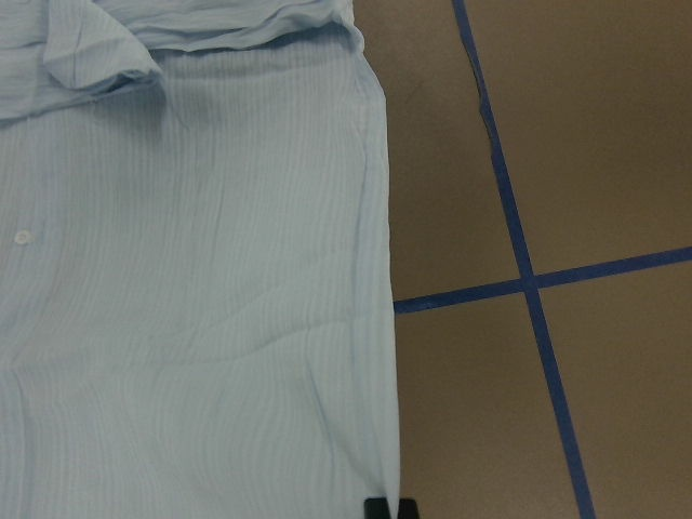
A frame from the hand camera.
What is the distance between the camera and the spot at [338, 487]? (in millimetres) 320 millimetres
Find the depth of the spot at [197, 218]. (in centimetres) 35.8 centimetres
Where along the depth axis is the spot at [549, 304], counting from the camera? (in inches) 14.5 inches
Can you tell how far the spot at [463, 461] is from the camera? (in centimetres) 35.1 centimetres
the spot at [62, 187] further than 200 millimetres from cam yes
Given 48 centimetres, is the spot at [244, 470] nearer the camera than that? yes
